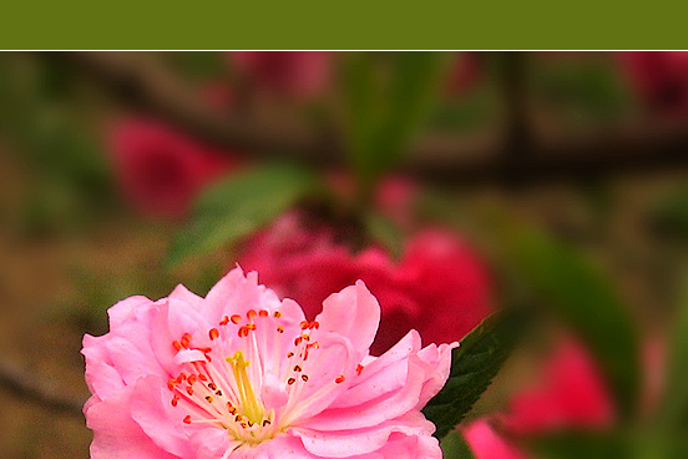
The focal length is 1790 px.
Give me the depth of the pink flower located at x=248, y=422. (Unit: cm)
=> 20.5 centimetres or so.
